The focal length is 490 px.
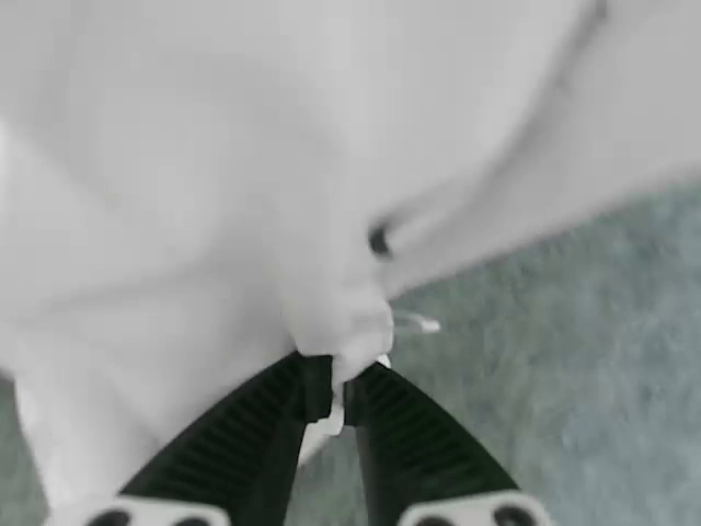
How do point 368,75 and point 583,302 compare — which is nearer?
point 368,75

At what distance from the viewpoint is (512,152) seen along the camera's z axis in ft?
0.40

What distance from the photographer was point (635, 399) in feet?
0.54

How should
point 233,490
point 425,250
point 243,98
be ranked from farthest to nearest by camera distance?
point 425,250, point 243,98, point 233,490

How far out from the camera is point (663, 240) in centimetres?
14.1

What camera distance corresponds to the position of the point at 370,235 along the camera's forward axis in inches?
4.61

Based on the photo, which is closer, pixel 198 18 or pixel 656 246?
pixel 198 18

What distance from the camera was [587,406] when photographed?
0.16 m

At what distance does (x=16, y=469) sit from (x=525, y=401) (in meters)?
0.15

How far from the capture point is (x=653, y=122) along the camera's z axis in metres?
0.13

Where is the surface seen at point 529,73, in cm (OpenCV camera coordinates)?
(3.7, -4.2, 11.0)

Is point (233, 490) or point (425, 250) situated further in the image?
point (425, 250)

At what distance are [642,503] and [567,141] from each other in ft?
0.47

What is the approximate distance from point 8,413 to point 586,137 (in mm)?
162

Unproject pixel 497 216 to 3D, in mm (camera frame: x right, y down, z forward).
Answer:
(36, -12, 129)

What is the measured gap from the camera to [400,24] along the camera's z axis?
4.10 inches

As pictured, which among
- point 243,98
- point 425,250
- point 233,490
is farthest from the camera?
point 425,250

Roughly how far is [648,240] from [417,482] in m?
0.10

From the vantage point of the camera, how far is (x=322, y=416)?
11.9 centimetres

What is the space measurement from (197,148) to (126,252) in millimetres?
27

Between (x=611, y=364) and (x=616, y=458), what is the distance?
41 millimetres

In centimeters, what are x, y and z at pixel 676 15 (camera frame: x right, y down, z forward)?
(7.5, -5.9, 11.7)

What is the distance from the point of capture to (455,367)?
145mm
